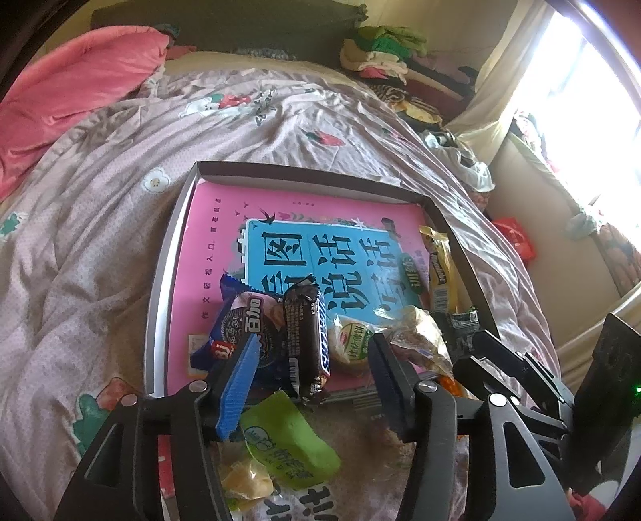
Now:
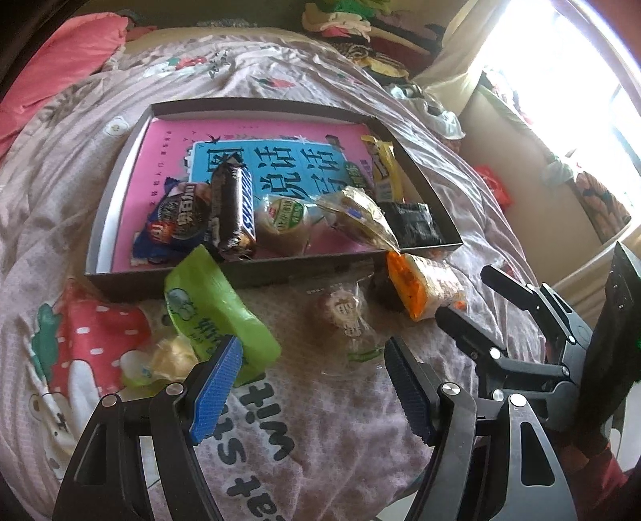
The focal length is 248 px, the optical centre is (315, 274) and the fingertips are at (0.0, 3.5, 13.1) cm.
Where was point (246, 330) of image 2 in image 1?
[316, 456]
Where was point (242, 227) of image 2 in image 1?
[322, 370]
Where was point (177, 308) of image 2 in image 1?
[255, 442]
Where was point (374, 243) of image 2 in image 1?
[432, 369]
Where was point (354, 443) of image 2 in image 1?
out of view
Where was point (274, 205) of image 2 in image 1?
[344, 330]
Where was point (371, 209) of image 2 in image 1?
[437, 342]
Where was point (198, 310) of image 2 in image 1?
[276, 445]
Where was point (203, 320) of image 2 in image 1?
[279, 450]
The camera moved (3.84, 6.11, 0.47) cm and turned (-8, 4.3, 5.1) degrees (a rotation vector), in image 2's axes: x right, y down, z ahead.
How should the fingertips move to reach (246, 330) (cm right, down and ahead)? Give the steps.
Same point in image 1: (316, 456)
Lens distortion: too large to triangulate
Estimated depth: about 13.0 cm
Right of the camera: about -3.8 cm
Down from the camera: about 3.1 cm
Offset = (right, down, depth) - fingertips = (-3.8, 3.1, 13.0) - (0.0, 3.5, 13.1) = (-3.8, -0.4, -0.1) cm
Between the fingers? maybe
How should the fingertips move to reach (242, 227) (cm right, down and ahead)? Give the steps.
Same point in image 1: (322, 370)
Lens distortion: small
Without the rotation = (322, 370) rotated by (8, -4.3, -5.1) degrees = (310, 332)
Shift in y = 332 - 227 = 105 px
Pixels from centre = 332 - 274 = 58 px
Depth = (focal length * move down - pixels from centre * move ahead) / shift = (248 * 6.11 - 58 * 0.47) / 105 = (1515.28 - 27.26) / 105 = 1488.02 / 105 = 14.2 cm
Right of the camera: about -4.3 cm
Down from the camera: about -2.8 cm
Offset = (right, down, depth) - fingertips = (-4.3, -2.8, 14.2) - (0.0, 3.5, 13.1) = (-4.3, -6.3, 1.1) cm
Between the fingers? no
